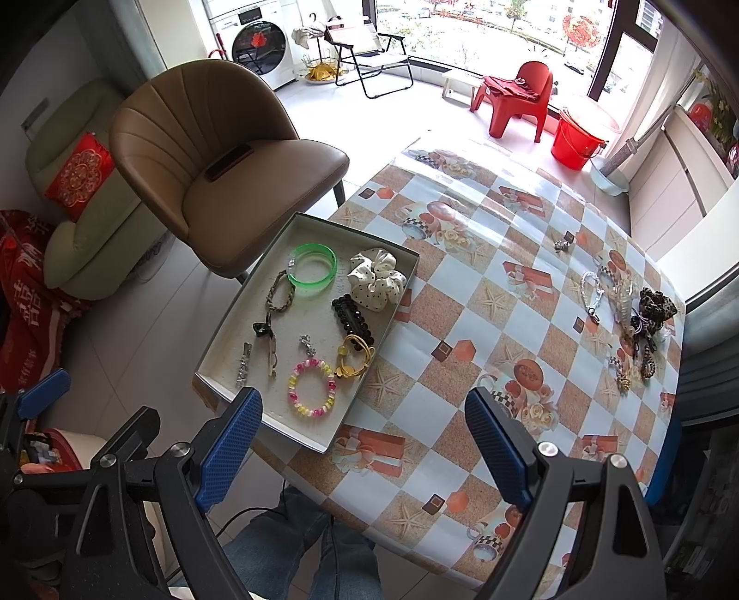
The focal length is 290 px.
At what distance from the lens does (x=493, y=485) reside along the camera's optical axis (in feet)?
0.973

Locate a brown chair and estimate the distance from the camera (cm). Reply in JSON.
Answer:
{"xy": [262, 181], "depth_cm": 67.5}

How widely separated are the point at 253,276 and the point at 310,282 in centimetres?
8.8

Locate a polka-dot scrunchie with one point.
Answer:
(375, 278)

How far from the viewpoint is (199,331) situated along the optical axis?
3.312 feet

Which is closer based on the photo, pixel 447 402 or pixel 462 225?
pixel 447 402

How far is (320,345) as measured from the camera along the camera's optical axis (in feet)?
1.227

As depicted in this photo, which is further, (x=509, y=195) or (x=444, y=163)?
(x=444, y=163)

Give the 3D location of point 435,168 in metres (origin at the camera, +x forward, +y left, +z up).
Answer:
(0.492, -0.144, 0.290)

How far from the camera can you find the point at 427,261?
1.375ft

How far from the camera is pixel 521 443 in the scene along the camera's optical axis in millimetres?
77

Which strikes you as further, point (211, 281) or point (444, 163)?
point (211, 281)

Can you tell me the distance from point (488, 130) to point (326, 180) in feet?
4.517

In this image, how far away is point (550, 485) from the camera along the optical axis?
2.26 inches

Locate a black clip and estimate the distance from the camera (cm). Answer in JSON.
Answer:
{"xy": [351, 319], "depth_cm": 37.9}

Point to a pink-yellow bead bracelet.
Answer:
(312,387)

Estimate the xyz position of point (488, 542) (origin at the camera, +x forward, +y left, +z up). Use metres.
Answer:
(0.262, -0.169, -0.304)

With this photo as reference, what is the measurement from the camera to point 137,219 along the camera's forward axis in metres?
0.914

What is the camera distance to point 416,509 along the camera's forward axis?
11.48 inches

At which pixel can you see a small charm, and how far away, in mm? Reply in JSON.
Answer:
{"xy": [562, 241], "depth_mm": 419}

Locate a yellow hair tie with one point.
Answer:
[356, 356]

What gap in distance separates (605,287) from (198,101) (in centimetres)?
115.8

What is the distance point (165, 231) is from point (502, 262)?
4.632ft
